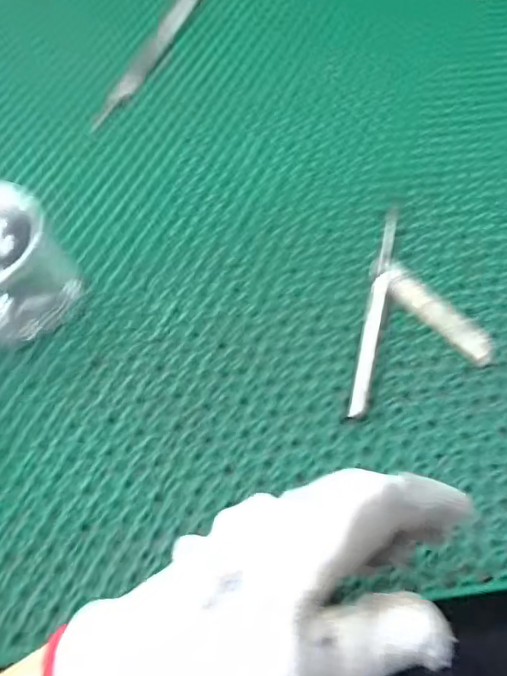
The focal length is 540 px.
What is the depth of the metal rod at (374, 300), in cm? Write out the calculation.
Opposite edges: (395, 208), (356, 419)
True size ~ 14.2 cm
Size in the image = sqrt((395 - 356)**2 + (419 - 208)**2) = 215 px
Distance = focal length * true size / size in the image = 540 * 14.2 / 215 = 35.7 cm
